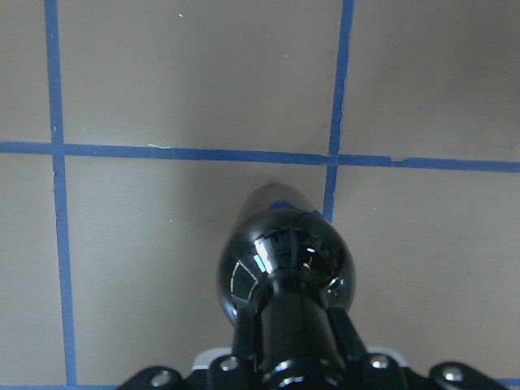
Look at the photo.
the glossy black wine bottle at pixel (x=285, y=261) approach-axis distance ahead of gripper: 0.021 metres
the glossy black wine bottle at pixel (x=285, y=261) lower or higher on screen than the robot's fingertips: higher
